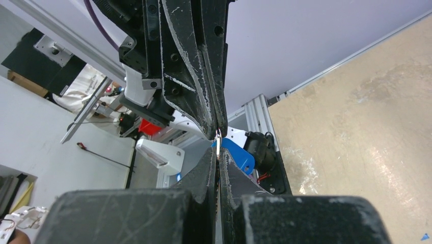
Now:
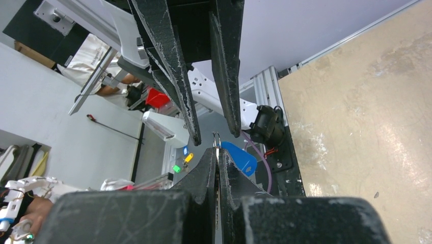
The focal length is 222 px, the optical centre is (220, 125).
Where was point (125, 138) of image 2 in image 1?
[115, 166]
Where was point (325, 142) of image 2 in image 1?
[315, 166]
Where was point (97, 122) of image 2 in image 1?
[87, 150]
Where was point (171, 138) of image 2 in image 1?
[165, 165]
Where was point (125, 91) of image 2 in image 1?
[118, 119]
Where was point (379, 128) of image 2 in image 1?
[364, 152]
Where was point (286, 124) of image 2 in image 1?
[277, 150]
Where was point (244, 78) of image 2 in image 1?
[236, 105]
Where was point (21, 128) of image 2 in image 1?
[6, 158]
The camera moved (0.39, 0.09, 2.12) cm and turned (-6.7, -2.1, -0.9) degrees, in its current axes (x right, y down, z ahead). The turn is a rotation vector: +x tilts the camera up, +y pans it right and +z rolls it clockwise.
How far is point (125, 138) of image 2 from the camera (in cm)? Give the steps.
In image 1: (115, 166)
Lens distortion: small
Corrected for the turn = (115, 166) rotated by (6.7, 2.1, 0.9) degrees = (126, 138)
Disparity in x = 126 − 125 = 1 px, too small to triangulate
Estimated depth ≈ 287.2 cm
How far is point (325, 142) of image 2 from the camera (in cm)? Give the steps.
In image 1: (315, 166)
Lens distortion: small
Corrected for the turn = (315, 166) rotated by (6.7, 2.1, 0.9) degrees = (323, 142)
Disparity in x = 323 − 325 = -2 px, too small to triangulate
Estimated depth ≈ 56.2 cm
